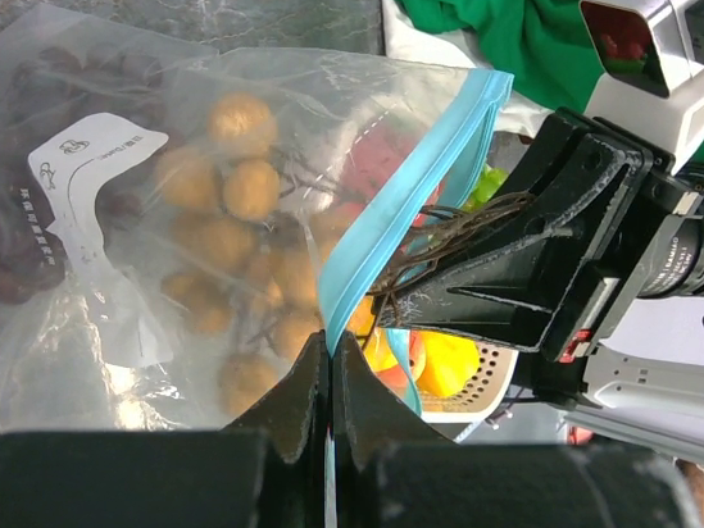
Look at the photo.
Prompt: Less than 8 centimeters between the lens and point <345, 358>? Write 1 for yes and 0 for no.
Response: 0

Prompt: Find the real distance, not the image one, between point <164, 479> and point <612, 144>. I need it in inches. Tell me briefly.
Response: Measured in 3D, the distance from point <164, 479> to point <612, 144> is 8.4 inches.

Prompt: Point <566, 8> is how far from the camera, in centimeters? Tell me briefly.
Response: Looking through the camera, point <566, 8> is about 50.0 centimeters away.

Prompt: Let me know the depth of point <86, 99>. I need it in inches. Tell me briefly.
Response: Point <86, 99> is at a depth of 11.5 inches.

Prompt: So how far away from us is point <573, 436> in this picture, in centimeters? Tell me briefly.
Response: Point <573, 436> lies at roughly 102.8 centimeters from the camera.

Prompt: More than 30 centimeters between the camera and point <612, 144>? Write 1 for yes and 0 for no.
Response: 0

